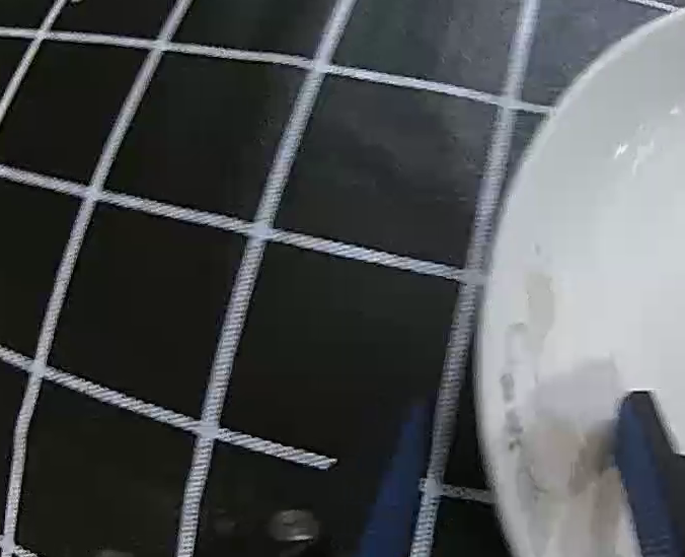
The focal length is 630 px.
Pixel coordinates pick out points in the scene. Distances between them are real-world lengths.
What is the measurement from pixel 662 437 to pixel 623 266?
0.044m

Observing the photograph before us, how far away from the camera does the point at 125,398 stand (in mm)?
141

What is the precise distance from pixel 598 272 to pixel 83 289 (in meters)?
0.124

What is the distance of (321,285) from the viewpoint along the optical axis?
142 millimetres

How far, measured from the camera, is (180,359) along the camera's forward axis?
0.141 metres

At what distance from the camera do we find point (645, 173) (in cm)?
12.6

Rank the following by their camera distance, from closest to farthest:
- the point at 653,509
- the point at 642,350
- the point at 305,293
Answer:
1. the point at 653,509
2. the point at 642,350
3. the point at 305,293

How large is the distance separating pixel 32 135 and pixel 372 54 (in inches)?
4.08

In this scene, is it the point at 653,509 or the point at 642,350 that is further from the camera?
the point at 642,350

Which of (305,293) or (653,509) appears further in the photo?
(305,293)

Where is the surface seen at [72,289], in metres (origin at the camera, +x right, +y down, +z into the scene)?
(-0.071, 0.004, 0.150)

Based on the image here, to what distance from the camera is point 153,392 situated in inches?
5.52

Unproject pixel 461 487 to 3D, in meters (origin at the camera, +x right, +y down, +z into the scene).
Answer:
(0.023, 0.044, 0.124)

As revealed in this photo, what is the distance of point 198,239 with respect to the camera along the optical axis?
0.149m

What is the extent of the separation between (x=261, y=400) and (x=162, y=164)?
0.066m

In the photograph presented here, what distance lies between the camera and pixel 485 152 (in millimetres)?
146

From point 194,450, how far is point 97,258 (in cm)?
5.4

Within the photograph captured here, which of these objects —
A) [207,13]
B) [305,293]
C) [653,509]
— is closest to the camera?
[653,509]

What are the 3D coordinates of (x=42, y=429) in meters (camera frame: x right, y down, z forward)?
(-0.078, 0.038, 0.141)

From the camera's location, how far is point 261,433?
0.134 m

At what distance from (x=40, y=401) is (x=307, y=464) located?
0.236 feet

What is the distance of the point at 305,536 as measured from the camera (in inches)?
3.25
